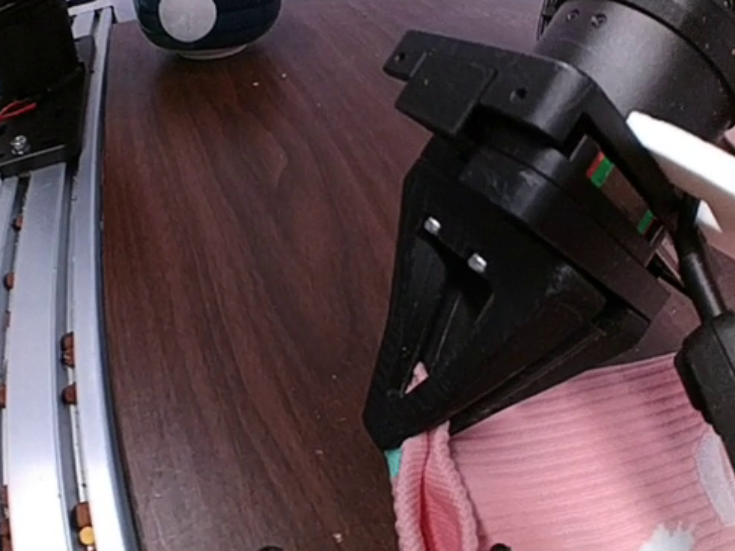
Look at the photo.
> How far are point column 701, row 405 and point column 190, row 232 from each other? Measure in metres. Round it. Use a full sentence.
Between point column 701, row 405 and point column 190, row 232, the distance is 0.20 metres.
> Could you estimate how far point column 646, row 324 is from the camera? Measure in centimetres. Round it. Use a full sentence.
Point column 646, row 324 appears at a camera distance of 12 centimetres.
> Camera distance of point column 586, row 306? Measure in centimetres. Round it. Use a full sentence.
From the viewpoint of this photo, point column 586, row 306 is 10 centimetres away.
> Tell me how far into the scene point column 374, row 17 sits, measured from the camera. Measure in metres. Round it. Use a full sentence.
Point column 374, row 17 lies at roughly 0.43 metres from the camera.
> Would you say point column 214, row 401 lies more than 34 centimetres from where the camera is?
no
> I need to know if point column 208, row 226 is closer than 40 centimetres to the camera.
yes
